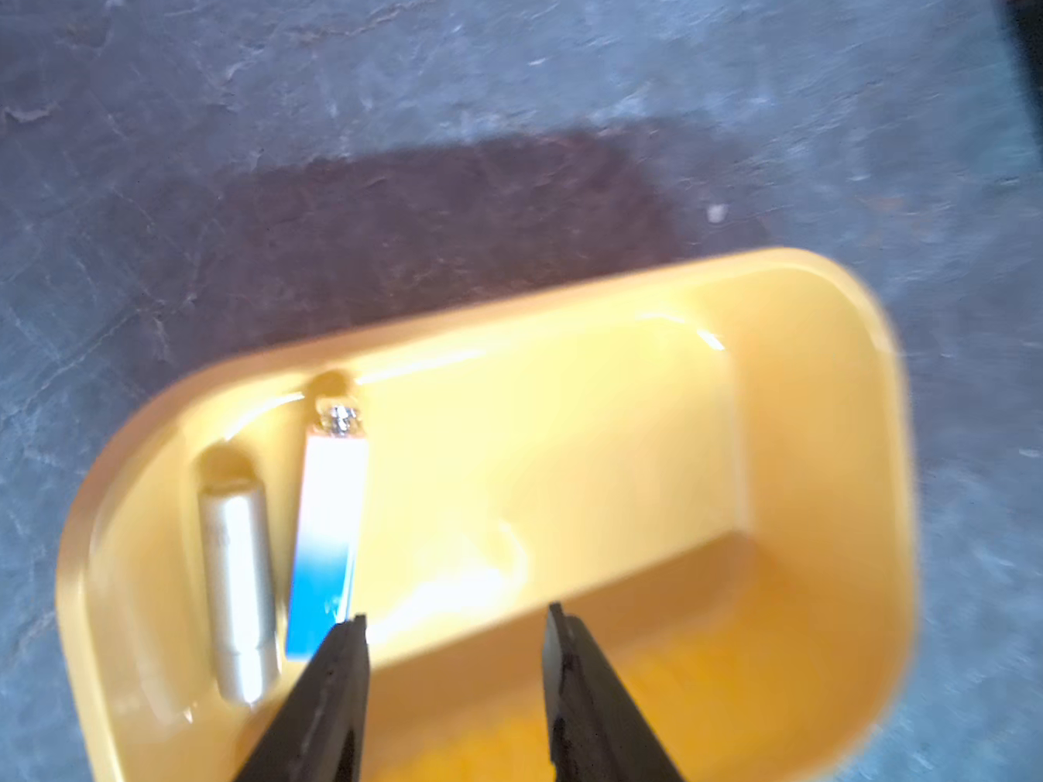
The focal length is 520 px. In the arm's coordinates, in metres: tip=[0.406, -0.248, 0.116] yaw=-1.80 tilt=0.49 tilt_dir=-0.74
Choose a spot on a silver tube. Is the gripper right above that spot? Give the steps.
Silver tube: pixel (231, 512)
Going straight down, the gripper lands at: (386, 481)
Gap right in the image ~ -0.050 m
Gap up in the image ~ 0.000 m
Image right, in the arm's axes = (cos(yaw), sin(yaw)) = (cos(-1.80), sin(-1.80)) = (-0.227, -0.974)
Image up, in the arm's axes = (-sin(yaw), cos(yaw)) = (0.974, -0.227)
Move = gap right * image right + gap up * image up = -0.050 * (-0.227, -0.974) + 0.000 * (0.974, -0.227) = (0.011, 0.049) m
Target = tip + move = (0.406, -0.248) + (0.011, 0.049) = (0.417, -0.199) m
Distance to move = sqrt(0.011**2 + 0.049**2) = 0.050 m
Lined up (within 0.02 m)? 0.050 >= 0.02, so no
